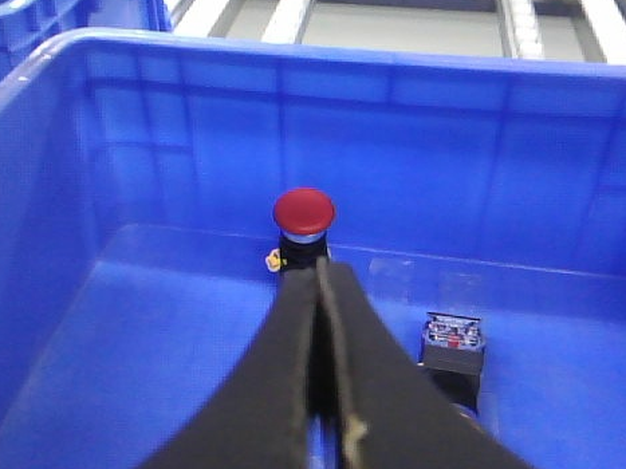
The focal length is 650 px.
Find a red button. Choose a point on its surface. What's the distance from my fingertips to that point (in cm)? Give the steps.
Where the fingertips would meet: pixel (318, 316), depth ≈ 11.7 cm
Red button: pixel (304, 211), depth ≈ 39.7 cm
Forward = object depth - fingertip depth = 39.7 - 11.7 = 28.0 cm
Right of the fingertips ≈ -0.7 cm
Down from the fingertips ≈ 1.3 cm
Straight-line distance = sqrt(forward^2 + right^2 + down^2) = sqrt(28.0^2 + (-0.7)^2 + 1.3^2) = 28.0 cm
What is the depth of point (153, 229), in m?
0.487
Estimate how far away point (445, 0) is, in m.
0.964
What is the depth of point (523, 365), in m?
0.396
